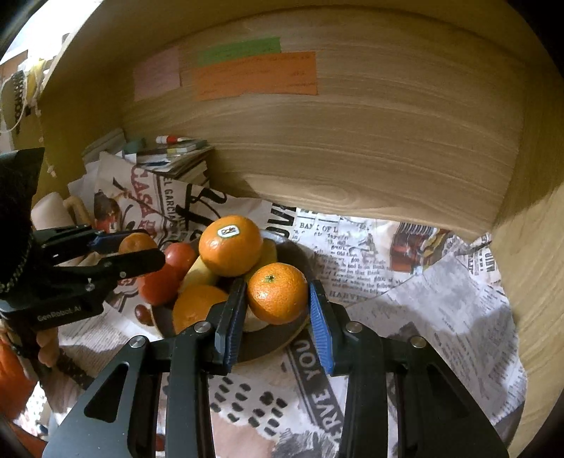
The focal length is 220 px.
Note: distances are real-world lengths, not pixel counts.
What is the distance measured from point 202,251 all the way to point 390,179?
0.851ft

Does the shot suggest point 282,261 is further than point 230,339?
Yes

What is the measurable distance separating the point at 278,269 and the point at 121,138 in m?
0.53

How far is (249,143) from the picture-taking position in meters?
0.32

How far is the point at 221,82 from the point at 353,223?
0.991ft

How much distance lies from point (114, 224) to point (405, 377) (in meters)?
0.43

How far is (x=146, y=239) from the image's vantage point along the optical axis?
0.16 m

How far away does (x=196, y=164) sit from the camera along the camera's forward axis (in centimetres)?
33.7

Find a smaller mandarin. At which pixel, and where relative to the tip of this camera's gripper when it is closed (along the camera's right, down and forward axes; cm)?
(276, 293), offset (-0.1, -0.6, -2.3)

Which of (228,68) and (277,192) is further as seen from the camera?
(277,192)

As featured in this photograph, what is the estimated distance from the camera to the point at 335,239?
32.5 cm

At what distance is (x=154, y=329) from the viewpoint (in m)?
0.21

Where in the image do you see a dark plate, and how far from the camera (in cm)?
(303, 260), 25.8 cm

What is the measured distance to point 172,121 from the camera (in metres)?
0.34

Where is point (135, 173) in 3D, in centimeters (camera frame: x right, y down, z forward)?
(-21.7, -9.2, 27.7)

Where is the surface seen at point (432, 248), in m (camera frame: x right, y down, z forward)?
(0.252, 0.025, 0.284)

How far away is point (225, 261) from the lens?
19.7 centimetres

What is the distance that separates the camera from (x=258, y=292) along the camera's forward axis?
109 millimetres

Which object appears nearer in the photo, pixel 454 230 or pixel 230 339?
pixel 230 339
